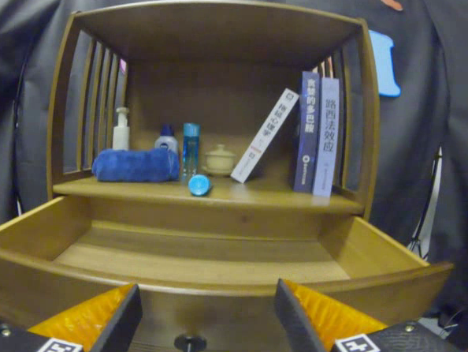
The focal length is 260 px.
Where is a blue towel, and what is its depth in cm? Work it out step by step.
Pixel: (121, 164)
Opposite edges: (92, 164), (179, 164)
Size in pixels = 179 - 92 = 87 px
Actual size ≈ 16.7 cm
Distance from the camera = focal length * actual size / size in pixels = 260 * 16.7 / 87 = 49.9 cm
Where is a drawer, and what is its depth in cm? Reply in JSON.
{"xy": [206, 256], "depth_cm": 42.6}
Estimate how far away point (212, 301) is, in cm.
16.0
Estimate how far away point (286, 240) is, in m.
0.496
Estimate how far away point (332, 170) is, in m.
0.423
